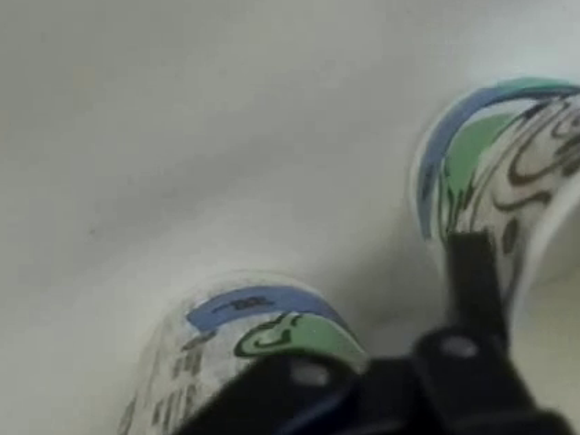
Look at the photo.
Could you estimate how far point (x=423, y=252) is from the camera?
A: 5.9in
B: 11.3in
B: 11.3in

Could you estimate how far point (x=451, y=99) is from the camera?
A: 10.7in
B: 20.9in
A: 10.7in

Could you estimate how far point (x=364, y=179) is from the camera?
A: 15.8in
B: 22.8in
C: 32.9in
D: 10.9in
D: 10.9in

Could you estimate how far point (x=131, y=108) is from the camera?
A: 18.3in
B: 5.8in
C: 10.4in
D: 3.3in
C: 10.4in

